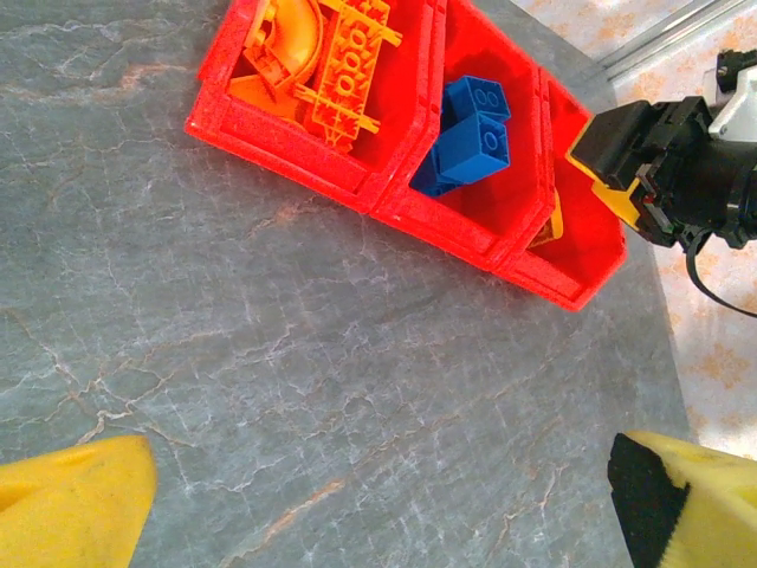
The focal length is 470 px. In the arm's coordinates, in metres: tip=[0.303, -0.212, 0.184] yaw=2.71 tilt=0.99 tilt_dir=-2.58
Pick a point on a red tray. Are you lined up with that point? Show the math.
Red tray: pixel (296, 154)
Where the gripper would land, going straight down: (153, 450)
Gap right in the picture ≈ 0.044 m
Gap up in the picture ≈ 0.159 m
Picture right, in the arm's axes = (cos(yaw), sin(yaw)) = (cos(2.71), sin(2.71)) = (-0.908, 0.418)
Picture up, in the arm's axes = (-sin(yaw), cos(yaw)) = (-0.418, -0.908)
Move = gap right · picture right + gap up · picture up = 0.044 · (-0.908, 0.418) + 0.159 · (-0.418, -0.908) = (-0.106, -0.126) m
Goal = tip + move = (0.303, -0.212) + (-0.106, -0.126) = (0.197, -0.338) m
Length of the move = √((-0.106)² + (-0.126)²) = 0.165 m
Lined up (within 0.02 m)? 0.165 ≥ 0.02, so no
